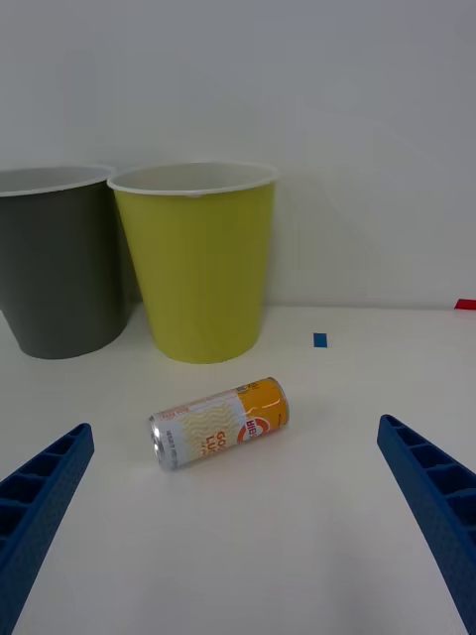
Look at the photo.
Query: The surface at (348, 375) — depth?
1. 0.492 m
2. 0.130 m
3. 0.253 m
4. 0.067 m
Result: 1. 0.492 m
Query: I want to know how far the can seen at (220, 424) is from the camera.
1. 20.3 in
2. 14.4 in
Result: 2. 14.4 in
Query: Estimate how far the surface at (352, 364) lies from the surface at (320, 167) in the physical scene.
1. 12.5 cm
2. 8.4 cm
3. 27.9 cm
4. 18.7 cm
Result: 3. 27.9 cm
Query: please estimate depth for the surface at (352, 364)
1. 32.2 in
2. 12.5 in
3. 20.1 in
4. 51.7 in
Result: 3. 20.1 in
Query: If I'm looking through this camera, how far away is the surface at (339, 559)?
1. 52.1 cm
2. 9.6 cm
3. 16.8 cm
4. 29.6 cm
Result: 4. 29.6 cm
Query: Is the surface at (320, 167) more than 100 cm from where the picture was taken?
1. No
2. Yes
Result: 1. No
